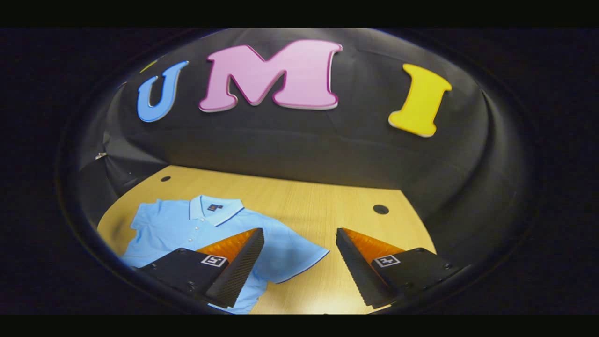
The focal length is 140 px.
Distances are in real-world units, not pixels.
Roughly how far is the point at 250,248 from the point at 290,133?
35.6cm

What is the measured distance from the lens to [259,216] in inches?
14.12

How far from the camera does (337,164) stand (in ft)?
1.49

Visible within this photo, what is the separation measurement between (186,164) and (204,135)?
0.26 metres

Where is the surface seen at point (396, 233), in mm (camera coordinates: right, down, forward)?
(291, 184, 314)

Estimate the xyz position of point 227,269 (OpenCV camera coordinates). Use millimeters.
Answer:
(-46, 64, 60)

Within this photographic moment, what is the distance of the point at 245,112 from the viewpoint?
333 mm

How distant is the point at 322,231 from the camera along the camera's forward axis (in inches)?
13.28

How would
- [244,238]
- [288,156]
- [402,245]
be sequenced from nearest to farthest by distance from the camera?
[244,238]
[402,245]
[288,156]

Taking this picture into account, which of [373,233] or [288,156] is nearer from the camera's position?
[373,233]

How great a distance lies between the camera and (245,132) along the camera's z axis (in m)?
0.39

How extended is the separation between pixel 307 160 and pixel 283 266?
1.155 feet

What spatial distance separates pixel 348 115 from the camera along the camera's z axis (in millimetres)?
319

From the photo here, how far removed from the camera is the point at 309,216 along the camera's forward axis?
386mm

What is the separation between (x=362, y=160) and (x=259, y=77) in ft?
1.37

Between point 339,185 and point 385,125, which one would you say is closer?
point 385,125

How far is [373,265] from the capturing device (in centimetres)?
6.4

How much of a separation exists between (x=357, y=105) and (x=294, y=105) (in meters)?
0.17

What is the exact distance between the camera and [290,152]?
434 millimetres

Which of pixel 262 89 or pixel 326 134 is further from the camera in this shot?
pixel 326 134

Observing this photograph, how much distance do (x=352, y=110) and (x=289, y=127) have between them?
0.593 feet

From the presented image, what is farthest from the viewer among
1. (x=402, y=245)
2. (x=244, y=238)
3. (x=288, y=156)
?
(x=288, y=156)

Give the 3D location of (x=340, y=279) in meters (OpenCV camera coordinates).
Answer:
(0.086, 0.237, 0.210)
